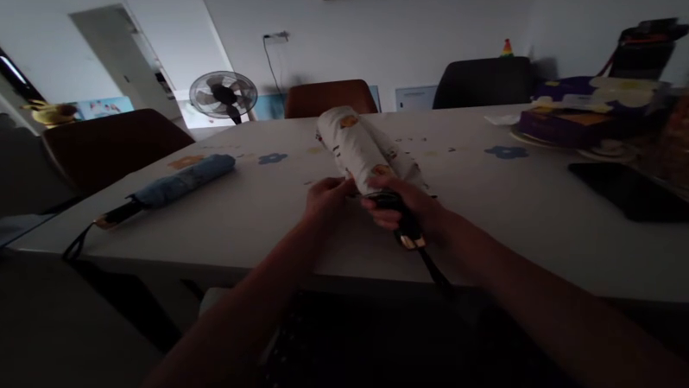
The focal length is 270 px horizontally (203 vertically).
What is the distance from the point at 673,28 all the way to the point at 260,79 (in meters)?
2.065

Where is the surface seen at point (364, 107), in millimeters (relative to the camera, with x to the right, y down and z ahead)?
(89, -510, 1119)

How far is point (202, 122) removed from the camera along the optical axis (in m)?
4.292

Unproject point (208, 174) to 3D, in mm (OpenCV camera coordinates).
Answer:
(-304, -60, 601)

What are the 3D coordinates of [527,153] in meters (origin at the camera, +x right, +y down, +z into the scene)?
(0.371, -0.108, 0.529)

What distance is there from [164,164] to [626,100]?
106.7 cm

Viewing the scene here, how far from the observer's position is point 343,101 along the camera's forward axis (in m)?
1.112

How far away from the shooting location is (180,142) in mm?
1153

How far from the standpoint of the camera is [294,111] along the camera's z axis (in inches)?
45.66

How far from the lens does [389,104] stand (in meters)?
1.803

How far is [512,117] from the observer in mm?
685

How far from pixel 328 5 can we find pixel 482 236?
76.43 inches

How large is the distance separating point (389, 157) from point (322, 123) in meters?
0.126

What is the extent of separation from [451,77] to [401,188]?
4.424ft

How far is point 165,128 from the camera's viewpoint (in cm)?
106.4

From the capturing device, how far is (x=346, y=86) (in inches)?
43.25

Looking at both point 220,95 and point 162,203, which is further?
point 220,95

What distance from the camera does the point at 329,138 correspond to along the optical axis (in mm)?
387

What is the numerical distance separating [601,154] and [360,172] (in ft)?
1.566

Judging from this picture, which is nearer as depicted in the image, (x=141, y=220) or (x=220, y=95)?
(x=141, y=220)
